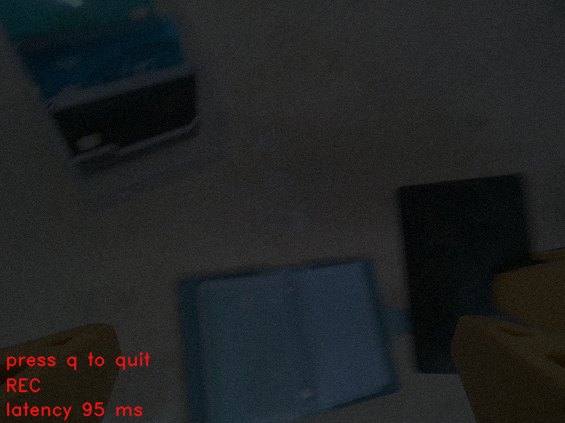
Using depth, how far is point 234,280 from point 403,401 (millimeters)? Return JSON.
{"answer_mm": 170}
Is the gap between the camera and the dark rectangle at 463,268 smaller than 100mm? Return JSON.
{"answer": false}
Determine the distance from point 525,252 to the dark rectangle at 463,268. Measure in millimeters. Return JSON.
{"answer_mm": 25}
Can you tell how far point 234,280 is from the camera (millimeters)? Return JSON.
{"answer_mm": 239}
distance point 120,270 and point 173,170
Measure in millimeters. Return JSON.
{"answer_mm": 79}
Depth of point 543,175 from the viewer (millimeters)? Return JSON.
{"answer_mm": 430}
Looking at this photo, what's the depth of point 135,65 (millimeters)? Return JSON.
{"answer_mm": 212}
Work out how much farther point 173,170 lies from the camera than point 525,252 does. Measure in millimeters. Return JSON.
{"answer_mm": 109}
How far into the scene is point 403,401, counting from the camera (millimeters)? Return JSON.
{"answer_mm": 271}
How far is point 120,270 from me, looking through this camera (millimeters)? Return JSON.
{"answer_mm": 223}
